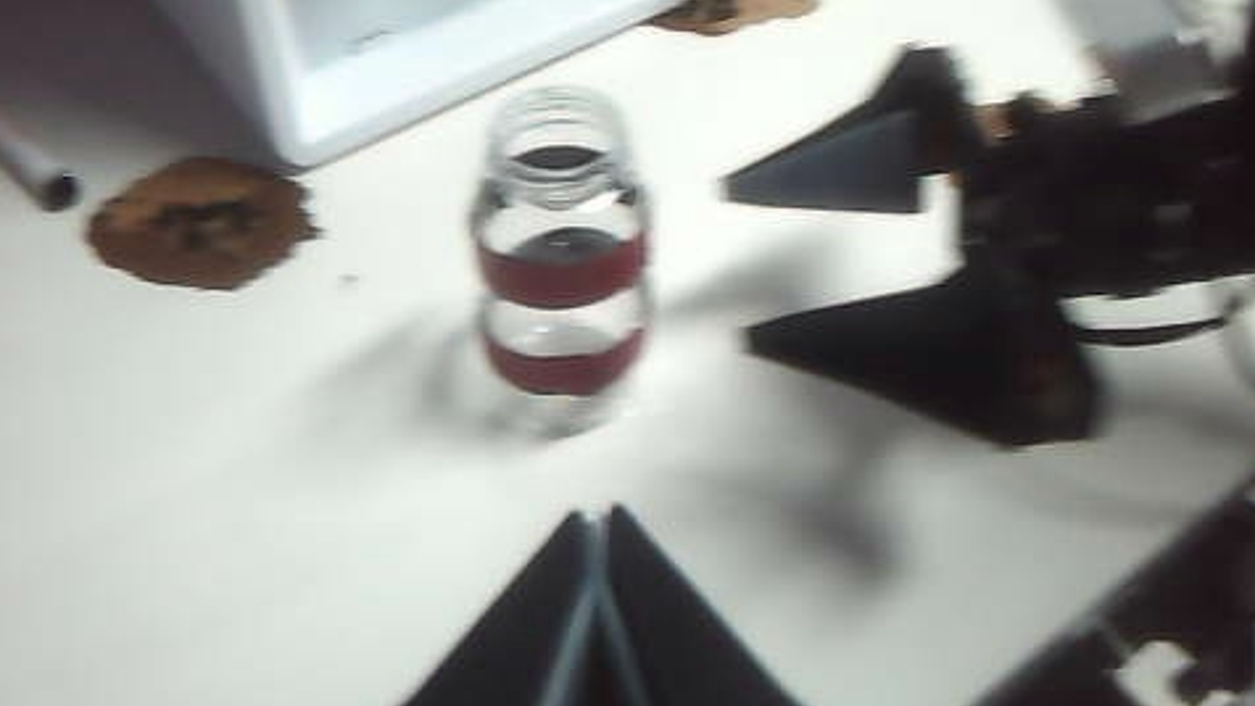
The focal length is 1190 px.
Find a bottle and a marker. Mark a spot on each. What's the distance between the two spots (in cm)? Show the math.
Bottle: at (560, 219), depth ≈ 38.0 cm
Marker: at (46, 180), depth ≈ 55.8 cm
Offset in the image plane ≈ 24.5 cm
Depth offset = 55.8 - 38.0 = 17.8 cm
Distance = √(offset in the image plane² + depth offset²) = √(24.5² + 17.8²) = 30.3 cm
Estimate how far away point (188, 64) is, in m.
0.635
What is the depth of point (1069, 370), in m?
0.326
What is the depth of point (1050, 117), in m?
0.383
